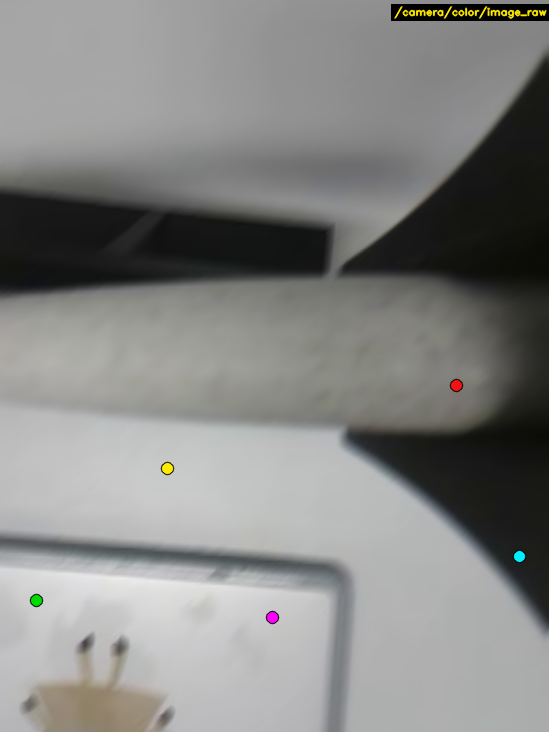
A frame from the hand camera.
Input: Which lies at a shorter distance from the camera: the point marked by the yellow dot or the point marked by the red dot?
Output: The point marked by the red dot sits closer.
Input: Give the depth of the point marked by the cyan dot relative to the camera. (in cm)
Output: The camera is 7.4 centimetres from the point marked by the cyan dot.
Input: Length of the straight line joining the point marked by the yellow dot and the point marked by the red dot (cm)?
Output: Looks like 28.1 centimetres.
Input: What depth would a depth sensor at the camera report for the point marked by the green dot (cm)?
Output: It's 35.0 centimetres away.
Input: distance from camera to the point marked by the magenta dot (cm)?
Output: Close to 35.8 centimetres.
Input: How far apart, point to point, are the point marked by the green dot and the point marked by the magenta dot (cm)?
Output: The distance is about 11.0 centimetres.
